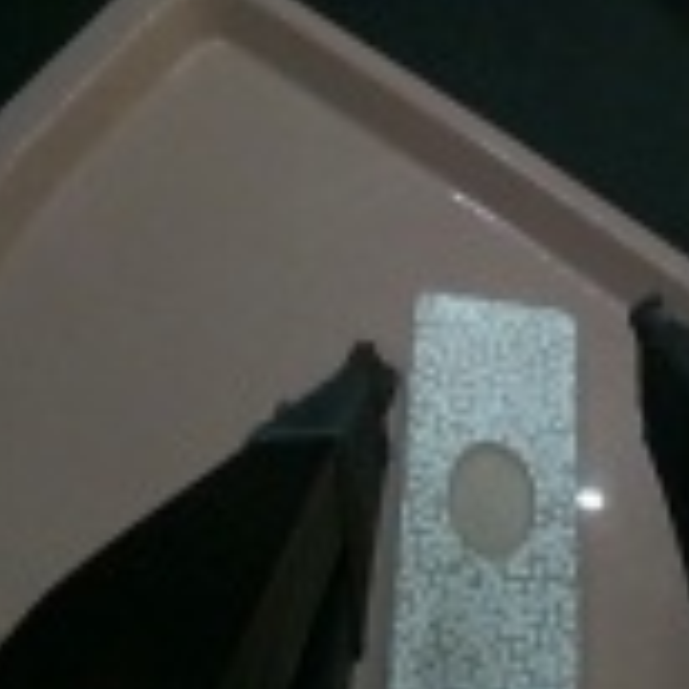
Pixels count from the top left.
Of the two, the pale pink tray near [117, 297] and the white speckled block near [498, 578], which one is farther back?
the pale pink tray
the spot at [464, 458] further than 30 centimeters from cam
no
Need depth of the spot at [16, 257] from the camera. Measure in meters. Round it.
around 0.26 meters
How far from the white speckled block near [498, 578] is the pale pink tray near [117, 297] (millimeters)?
around 107 millimeters
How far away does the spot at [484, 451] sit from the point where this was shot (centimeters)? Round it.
around 22 centimeters
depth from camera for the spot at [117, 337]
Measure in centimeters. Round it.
around 26 centimeters
